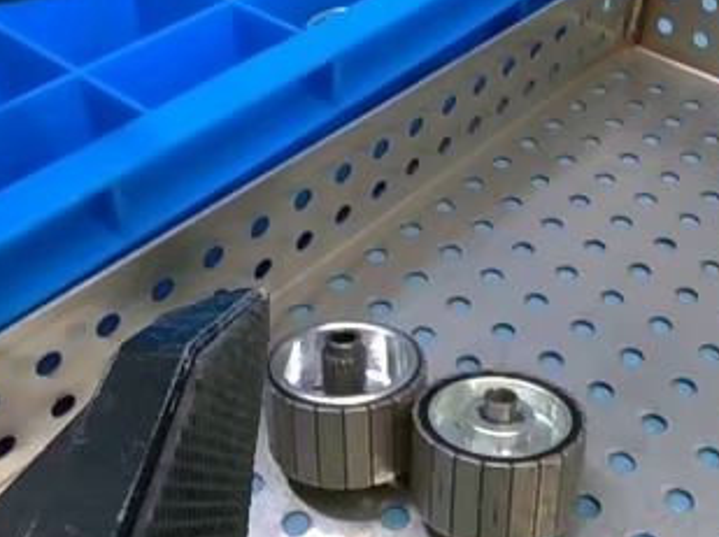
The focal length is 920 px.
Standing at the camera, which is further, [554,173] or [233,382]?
[554,173]

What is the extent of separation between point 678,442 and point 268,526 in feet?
0.313

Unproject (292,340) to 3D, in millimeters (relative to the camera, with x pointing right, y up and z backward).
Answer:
(-15, -16, -208)

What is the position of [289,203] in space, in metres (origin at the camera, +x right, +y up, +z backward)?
(-0.017, 0.016, -0.232)

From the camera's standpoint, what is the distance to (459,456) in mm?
179

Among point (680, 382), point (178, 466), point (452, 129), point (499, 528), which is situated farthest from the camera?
point (452, 129)

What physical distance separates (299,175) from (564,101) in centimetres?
12.4

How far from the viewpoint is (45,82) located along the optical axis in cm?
26.2

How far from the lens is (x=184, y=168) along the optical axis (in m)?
0.217

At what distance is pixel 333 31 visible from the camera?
240 mm

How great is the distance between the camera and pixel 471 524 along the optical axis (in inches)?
7.23

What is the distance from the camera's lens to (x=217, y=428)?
85 millimetres

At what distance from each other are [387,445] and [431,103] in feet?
0.347

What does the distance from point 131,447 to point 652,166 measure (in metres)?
0.245

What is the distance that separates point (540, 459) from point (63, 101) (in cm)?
16.0

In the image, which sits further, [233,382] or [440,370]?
[440,370]

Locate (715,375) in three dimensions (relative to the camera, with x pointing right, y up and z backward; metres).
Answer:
(0.089, -0.027, -0.226)

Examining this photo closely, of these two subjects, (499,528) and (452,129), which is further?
(452,129)

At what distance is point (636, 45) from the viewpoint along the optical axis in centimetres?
33.6

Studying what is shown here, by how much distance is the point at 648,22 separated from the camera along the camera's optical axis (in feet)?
1.080

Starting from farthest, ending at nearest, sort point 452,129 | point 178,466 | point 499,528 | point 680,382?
point 452,129, point 680,382, point 499,528, point 178,466

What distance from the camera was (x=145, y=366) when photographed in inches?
3.20

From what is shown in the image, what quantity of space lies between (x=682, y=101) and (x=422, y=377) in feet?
0.560
